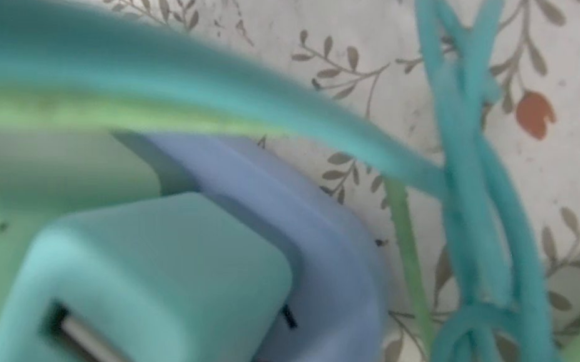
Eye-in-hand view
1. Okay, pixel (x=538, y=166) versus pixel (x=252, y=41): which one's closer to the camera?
pixel (x=538, y=166)
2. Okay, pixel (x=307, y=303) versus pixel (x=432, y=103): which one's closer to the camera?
pixel (x=307, y=303)
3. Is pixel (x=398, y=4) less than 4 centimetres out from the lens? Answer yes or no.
no
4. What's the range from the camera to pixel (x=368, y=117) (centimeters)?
11.3 centimetres
